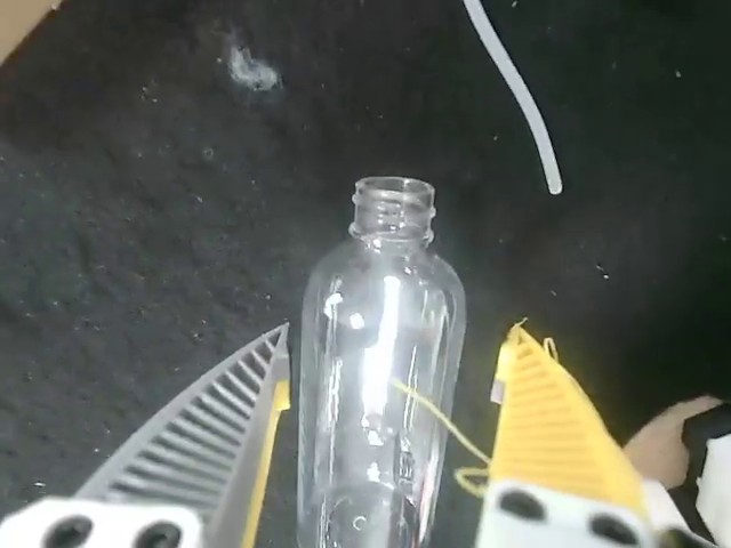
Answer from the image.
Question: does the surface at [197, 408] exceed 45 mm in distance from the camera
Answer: yes

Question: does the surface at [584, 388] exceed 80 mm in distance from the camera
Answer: yes

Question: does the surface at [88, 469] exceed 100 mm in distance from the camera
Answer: yes

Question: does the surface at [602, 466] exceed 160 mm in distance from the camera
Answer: no

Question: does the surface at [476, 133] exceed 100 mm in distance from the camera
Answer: yes

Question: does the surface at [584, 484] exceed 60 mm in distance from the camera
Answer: yes

